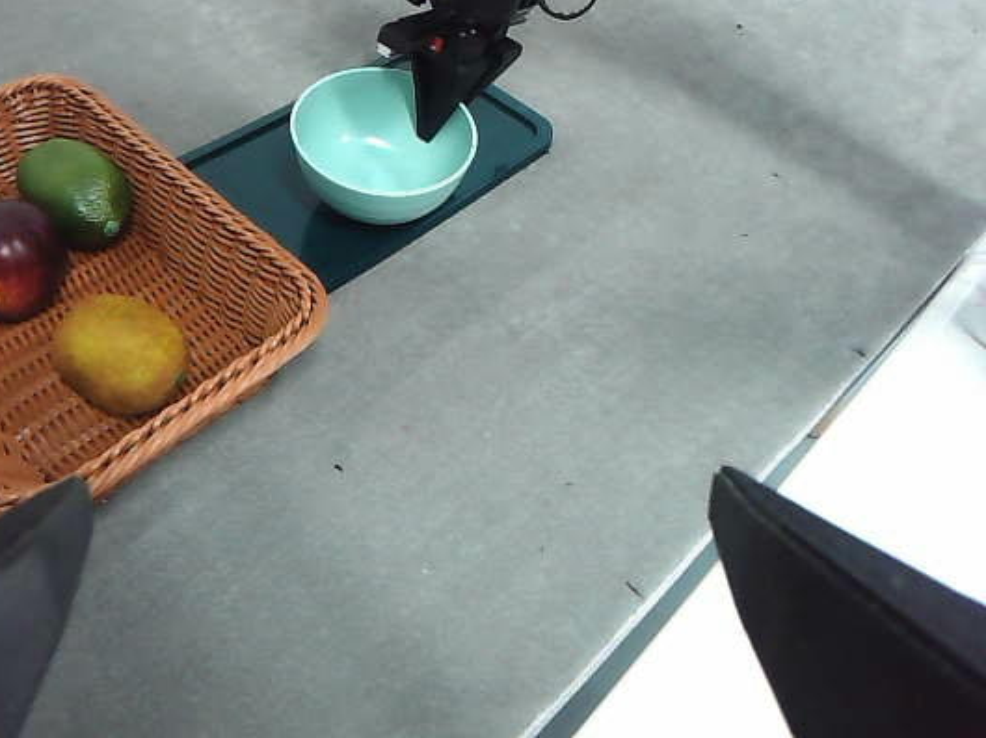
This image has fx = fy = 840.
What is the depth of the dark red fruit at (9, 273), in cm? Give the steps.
Physical size ≈ 6.9 cm
Endpoints: (9, 199), (9, 322)
Size in the image = 322 - 199 = 123 px
Depth = focal length × physical size / size in the image = 840 × 6.9 / 123 = 47.1 cm
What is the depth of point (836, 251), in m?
0.562
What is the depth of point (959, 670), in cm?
7.4
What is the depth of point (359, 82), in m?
0.586
